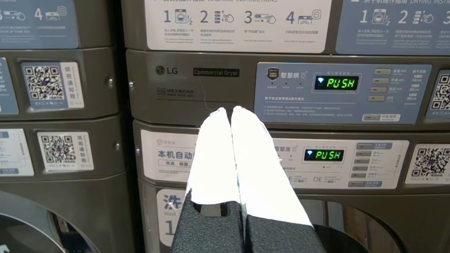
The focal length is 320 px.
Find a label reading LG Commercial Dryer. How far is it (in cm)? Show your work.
Pixel: (203, 19)
Edges: (145, 19), (328, 20)
Size in pixels = sqrt((328 - 145)^2 + (20 - 19)^2) = 183 px
Physical size: about 28.3 cm
Depth = focal length * physical size / size in pixels = 320 * 28.3 / 183 = 49.5 cm
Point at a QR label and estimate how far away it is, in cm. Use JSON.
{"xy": [438, 159], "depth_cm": 57.1}
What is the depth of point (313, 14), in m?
0.474
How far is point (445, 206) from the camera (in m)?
0.616
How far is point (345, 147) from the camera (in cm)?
56.1
